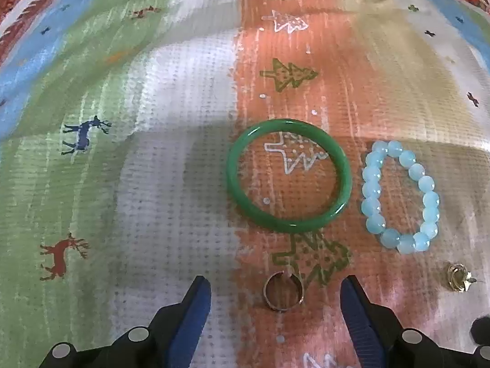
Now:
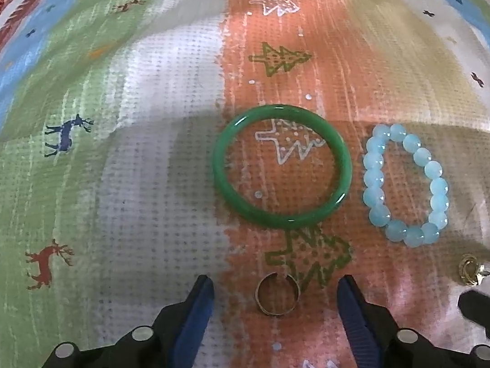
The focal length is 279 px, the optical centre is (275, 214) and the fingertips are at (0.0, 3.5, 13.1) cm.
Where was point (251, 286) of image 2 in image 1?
[258, 283]
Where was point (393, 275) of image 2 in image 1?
[386, 278]
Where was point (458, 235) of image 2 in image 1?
[448, 245]
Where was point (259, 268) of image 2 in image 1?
[265, 267]
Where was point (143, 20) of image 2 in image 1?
[159, 28]
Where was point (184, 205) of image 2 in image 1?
[198, 207]
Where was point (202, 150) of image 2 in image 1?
[216, 158]
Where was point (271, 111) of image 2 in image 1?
[280, 125]
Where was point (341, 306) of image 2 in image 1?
[344, 306]
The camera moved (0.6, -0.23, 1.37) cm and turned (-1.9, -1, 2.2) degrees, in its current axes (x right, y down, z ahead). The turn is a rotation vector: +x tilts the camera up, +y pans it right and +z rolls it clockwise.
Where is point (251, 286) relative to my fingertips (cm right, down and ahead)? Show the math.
Same point in image 1: (258, 283)
Lens distortion: small
Corrected for the turn = (258, 283) rotated by (1.9, 1, -2.2) degrees = (265, 274)
Disparity in x = 265 − 251 = 14 px
Pixels from centre = 265 − 275 = -10 px
Depth = (focal length × move right − pixels from centre × move ahead) ÷ disparity = (279 × 0.6 − (-10) × 1.37) ÷ 14 = (167.4 − (-13.7)) ÷ 14 = 181.1 ÷ 14 = 12.9 cm
Right of the camera = (x − centre x) × depth ÷ focal length = (251 − 275) × 12.9 ÷ 279 = -1.1 cm
Down from the camera = (y − centre y) × depth ÷ focal length = (286 − 214) × 12.9 ÷ 279 = 3.3 cm
From the fingertips = (right, down, depth) − fingertips = (-1.1, 3.3, 12.9) − (0.0, 3.5, 13.1) = (-1.1, -0.2, -0.2) cm
Between the fingers? yes
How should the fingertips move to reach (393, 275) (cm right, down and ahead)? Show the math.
Same point in image 1: (386, 278)
Lens distortion: too large to triangulate
Depth by eye ≈ 13.2 cm
Right of the camera ≈ 6.1 cm
Down from the camera ≈ 3.1 cm
From the fingertips = (right, down, depth) − fingertips = (6.1, 3.1, 13.2) − (0.0, 3.5, 13.1) = (6.1, -0.4, 0.1) cm
Between the fingers? no
